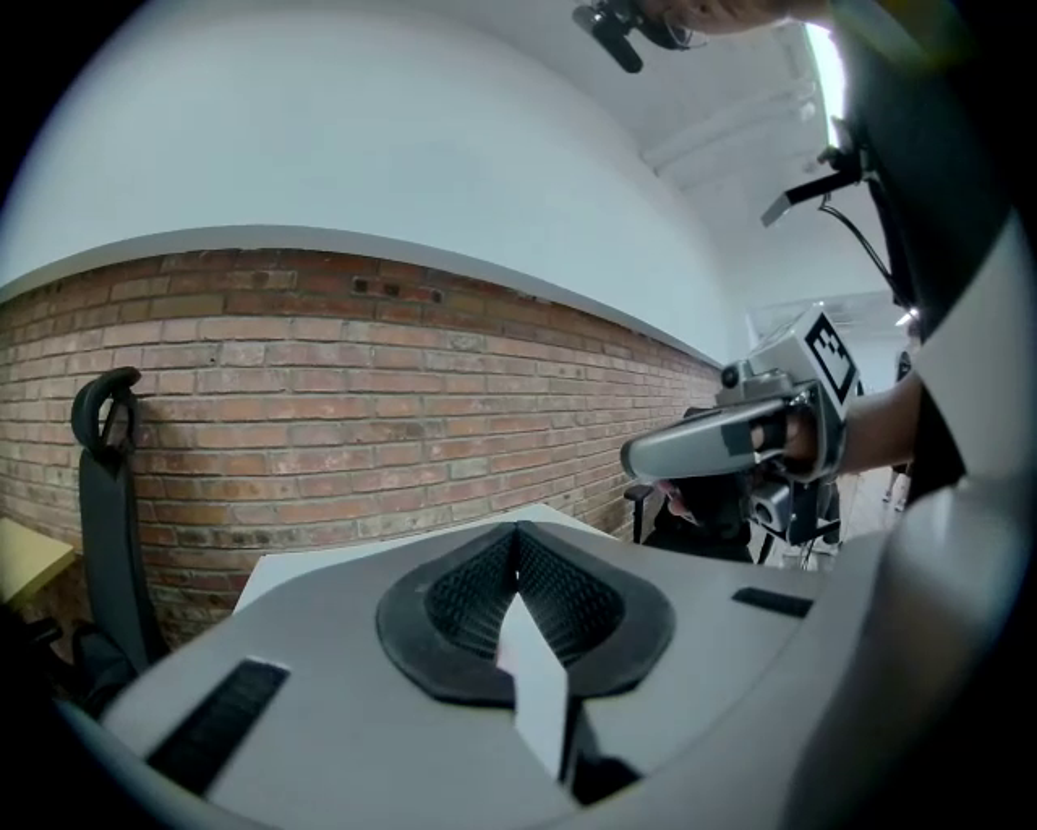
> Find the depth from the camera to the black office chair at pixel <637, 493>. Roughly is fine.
37 in.
